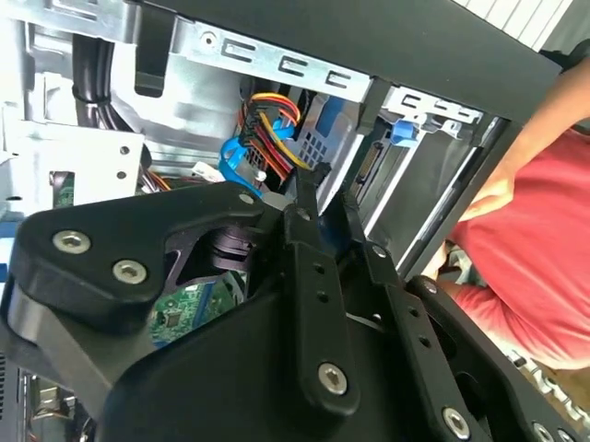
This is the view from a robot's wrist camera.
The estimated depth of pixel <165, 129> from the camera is 12.0 inches.
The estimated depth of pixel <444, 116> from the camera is 8.4 inches.
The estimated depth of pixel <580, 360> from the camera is 28.6 inches.
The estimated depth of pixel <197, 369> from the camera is 2.4 inches.
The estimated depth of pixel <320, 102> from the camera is 9.2 inches.
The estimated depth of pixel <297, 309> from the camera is 2.9 inches.
